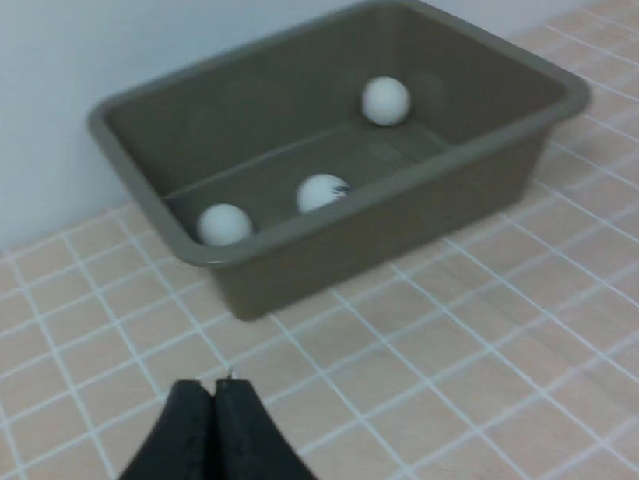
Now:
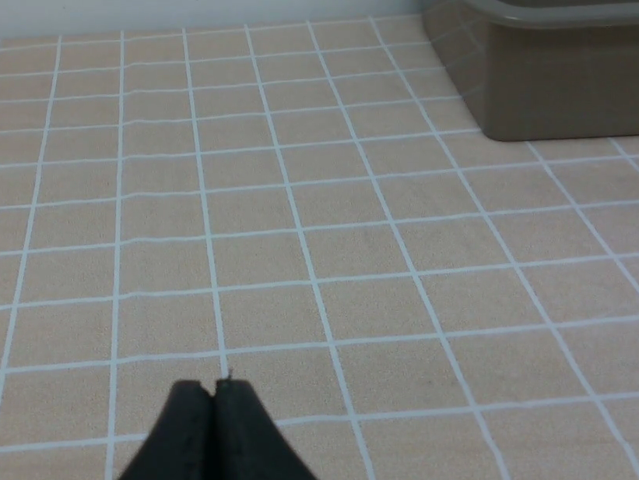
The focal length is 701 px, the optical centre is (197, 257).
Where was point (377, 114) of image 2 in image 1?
[146, 321]
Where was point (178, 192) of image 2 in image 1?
out of view
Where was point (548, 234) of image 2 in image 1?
[307, 411]
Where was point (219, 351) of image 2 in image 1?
out of view
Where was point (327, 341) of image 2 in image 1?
out of view
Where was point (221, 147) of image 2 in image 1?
[16, 411]
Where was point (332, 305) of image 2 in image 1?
out of view
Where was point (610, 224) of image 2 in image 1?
[351, 382]
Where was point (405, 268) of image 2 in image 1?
out of view
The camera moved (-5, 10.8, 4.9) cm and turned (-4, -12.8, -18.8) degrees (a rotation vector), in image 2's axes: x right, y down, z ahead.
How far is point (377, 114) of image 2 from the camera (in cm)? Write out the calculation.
In image 1: (146, 321)
Lens distortion: small
Without the rotation = (146, 321) rotated by (4, 12.8, 18.8) degrees = (291, 279)
Shift in y = 279 - 114 = 165 px
Pixels from centre = 279 - 257 = 22 px
Depth = (focal length · move down - pixels from centre · move ahead) / shift = (701 · 10.8 - 22 · 4.9) / 165 = (7570.8 - 107.8) / 165 = 7463 / 165 = 45.2 cm
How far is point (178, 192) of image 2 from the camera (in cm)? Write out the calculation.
In image 1: out of view, so can't triangulate
Depth by eye ≈ 39.6 cm
